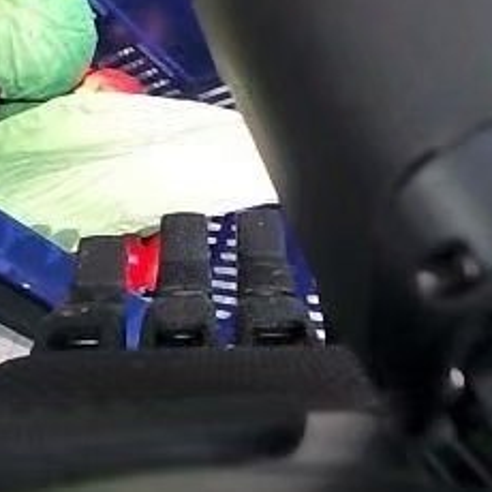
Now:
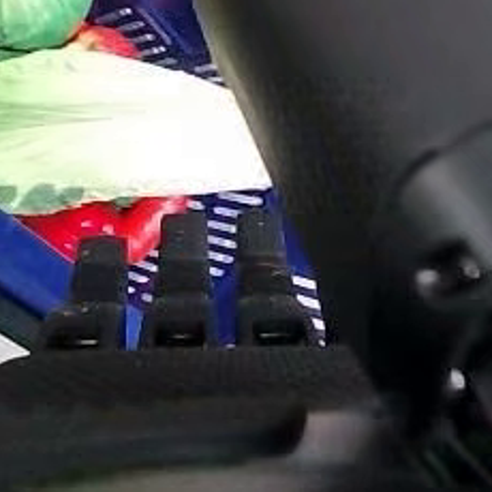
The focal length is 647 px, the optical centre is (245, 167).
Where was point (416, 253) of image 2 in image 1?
on the gripper
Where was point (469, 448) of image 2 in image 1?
on the gripper
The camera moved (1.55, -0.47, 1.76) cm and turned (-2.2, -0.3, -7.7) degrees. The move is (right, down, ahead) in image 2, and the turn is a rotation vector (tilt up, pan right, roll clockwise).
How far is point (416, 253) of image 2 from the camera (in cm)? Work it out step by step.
In image 1: it moves with the camera, so can't triangulate
Depth by eye ≈ 5.4 cm
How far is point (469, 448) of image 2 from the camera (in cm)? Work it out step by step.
In image 1: it moves with the camera, so can't triangulate
Depth by eye ≈ 6.0 cm
